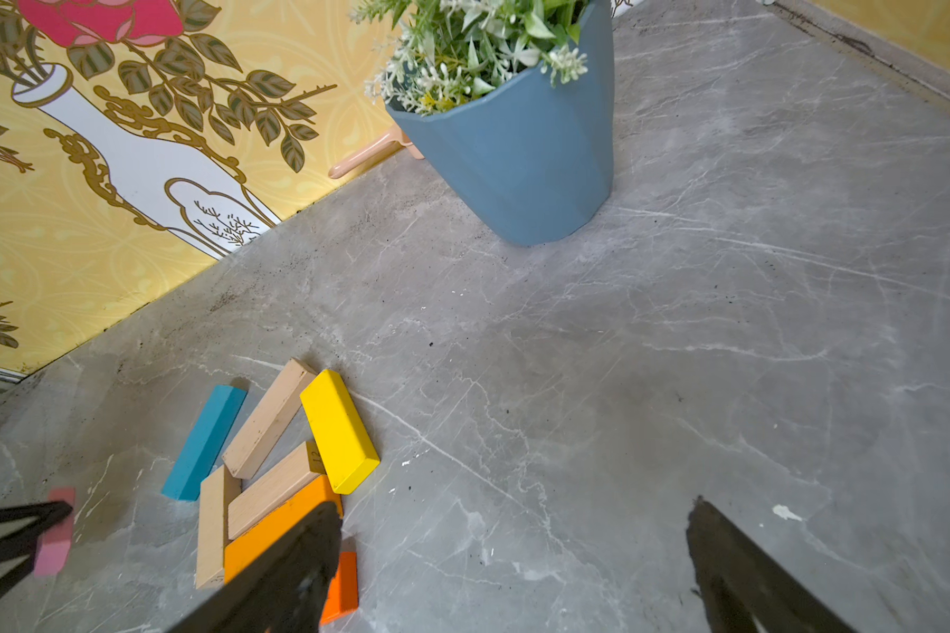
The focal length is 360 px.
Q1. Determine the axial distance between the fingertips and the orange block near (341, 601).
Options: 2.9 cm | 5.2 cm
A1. 5.2 cm

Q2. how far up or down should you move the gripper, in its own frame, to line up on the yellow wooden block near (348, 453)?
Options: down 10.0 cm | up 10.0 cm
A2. down 10.0 cm

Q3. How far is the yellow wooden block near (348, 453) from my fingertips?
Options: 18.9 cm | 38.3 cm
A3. 18.9 cm

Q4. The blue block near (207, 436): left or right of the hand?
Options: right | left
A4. left

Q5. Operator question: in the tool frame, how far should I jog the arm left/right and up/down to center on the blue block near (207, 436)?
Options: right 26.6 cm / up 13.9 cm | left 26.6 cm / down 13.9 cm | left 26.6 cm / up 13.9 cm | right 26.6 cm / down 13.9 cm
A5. left 26.6 cm / down 13.9 cm

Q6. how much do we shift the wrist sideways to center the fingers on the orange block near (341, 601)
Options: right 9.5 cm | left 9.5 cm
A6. left 9.5 cm

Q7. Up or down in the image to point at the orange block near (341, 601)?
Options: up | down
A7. down

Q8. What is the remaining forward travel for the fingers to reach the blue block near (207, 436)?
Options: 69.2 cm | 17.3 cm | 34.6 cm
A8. 17.3 cm

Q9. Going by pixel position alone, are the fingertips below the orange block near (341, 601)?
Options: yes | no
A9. no

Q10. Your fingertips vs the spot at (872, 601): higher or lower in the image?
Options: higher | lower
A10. higher

